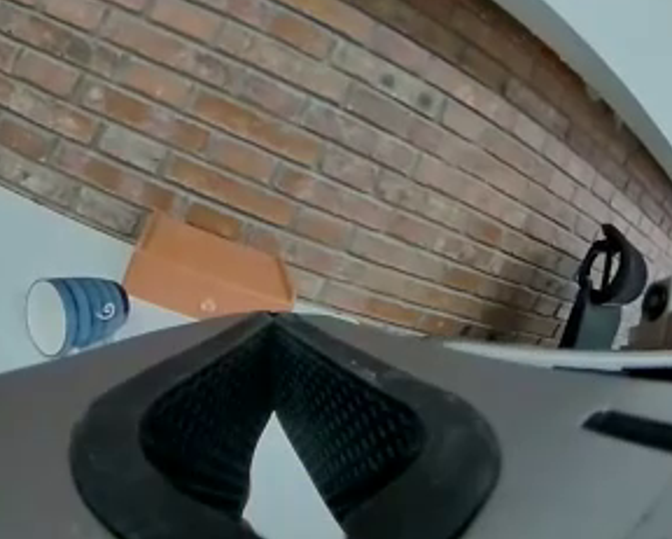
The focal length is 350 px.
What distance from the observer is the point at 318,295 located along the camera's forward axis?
2.312 feet

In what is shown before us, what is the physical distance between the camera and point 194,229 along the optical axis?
55.6 centimetres

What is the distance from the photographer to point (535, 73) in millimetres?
646

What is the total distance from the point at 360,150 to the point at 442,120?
0.573 feet

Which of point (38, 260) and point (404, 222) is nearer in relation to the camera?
point (38, 260)

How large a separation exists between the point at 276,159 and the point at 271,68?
5.97 inches

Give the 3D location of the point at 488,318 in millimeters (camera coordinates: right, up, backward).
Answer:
(375, -132, -904)

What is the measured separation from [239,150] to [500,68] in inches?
21.32

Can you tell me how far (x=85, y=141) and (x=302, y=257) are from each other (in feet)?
1.41

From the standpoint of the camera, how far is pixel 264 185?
0.57 meters

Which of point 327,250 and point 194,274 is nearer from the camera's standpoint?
point 194,274

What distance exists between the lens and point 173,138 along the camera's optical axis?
48.5cm

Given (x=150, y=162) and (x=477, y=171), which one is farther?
(x=477, y=171)

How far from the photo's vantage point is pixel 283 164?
56.2cm

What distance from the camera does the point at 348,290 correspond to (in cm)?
72.2

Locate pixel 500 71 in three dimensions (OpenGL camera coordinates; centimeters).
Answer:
(34.8, 36.7, -61.6)

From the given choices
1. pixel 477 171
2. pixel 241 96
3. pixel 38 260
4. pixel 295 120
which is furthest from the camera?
pixel 477 171

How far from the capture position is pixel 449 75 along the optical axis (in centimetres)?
58.5

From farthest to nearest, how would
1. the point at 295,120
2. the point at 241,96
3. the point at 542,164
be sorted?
the point at 542,164, the point at 295,120, the point at 241,96

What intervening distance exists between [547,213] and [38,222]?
1.04m

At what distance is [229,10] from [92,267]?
0.45 meters

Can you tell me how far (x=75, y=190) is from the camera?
47.1 cm

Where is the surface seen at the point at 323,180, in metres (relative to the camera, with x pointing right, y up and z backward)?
(-0.020, 0.150, -0.598)
